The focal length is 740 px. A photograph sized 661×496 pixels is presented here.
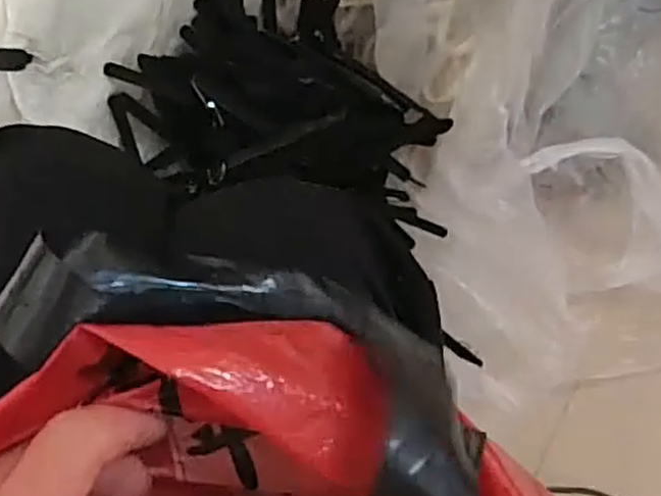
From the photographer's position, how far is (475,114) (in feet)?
1.843

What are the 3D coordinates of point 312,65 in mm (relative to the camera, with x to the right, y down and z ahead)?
(-16, -147, 584)

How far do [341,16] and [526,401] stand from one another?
345 mm

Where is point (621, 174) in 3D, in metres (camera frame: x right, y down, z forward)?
(0.242, -0.065, 0.649)

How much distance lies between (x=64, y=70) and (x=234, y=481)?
1.178 ft

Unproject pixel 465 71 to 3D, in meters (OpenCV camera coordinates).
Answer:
(0.102, -0.137, 0.574)

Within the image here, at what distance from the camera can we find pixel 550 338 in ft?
1.967

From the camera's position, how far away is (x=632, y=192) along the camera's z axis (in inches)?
25.54

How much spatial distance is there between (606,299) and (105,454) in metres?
0.608

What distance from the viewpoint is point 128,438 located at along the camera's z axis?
0.204 metres

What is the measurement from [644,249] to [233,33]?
0.389 meters

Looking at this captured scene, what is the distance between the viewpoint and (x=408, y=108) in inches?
23.44

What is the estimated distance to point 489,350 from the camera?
61.8cm

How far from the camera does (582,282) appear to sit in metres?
0.679

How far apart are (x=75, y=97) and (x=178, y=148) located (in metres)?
0.093

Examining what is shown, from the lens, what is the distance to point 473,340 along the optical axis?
24.44 inches

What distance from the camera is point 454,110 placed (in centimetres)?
57.7
